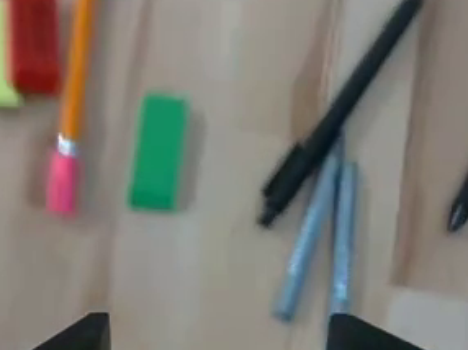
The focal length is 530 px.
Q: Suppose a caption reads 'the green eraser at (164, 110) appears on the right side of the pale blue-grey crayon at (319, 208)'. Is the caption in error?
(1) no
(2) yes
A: 2
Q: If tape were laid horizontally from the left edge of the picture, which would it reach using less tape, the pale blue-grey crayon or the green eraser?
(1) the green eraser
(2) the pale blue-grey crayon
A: 1
